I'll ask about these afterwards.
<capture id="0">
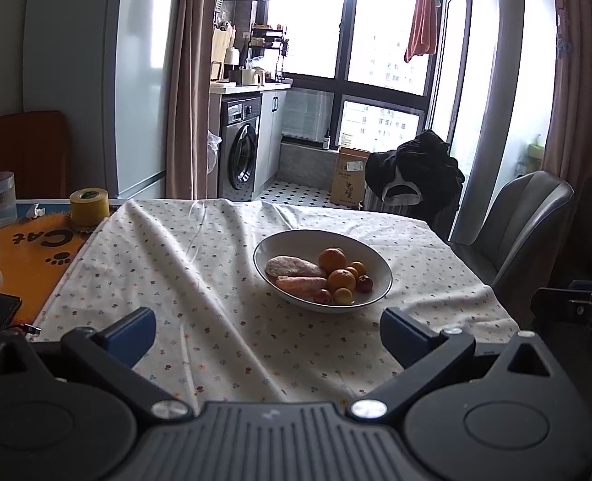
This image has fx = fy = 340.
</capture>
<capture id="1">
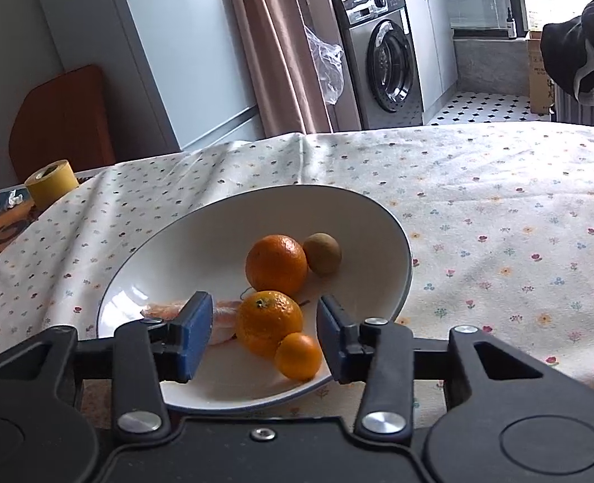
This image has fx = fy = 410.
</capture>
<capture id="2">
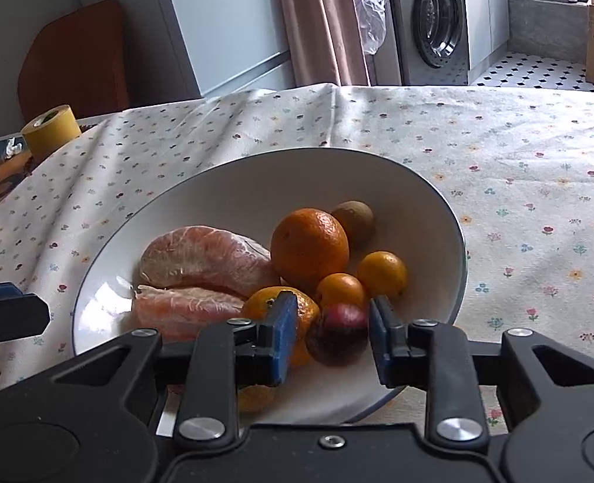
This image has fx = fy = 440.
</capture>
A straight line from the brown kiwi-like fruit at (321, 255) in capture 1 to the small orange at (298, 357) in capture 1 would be 9.1 centimetres long.
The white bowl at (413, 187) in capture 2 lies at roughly 23.5 centimetres from the camera.
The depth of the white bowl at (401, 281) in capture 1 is 22.4 centimetres.
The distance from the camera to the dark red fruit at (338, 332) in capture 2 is 12.9 centimetres.
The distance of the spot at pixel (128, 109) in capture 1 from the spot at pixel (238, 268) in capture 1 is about 95.3 centimetres.
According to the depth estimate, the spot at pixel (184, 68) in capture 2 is 96.9 centimetres from the camera.
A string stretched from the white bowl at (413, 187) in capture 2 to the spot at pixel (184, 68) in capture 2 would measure 89.2 centimetres.
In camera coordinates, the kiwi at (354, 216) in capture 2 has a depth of 23.9 centimetres.
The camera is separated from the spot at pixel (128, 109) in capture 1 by 107.2 centimetres.
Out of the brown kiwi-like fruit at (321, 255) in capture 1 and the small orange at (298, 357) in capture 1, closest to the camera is the small orange.
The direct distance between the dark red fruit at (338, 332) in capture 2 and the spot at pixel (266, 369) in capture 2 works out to 3.8 centimetres.
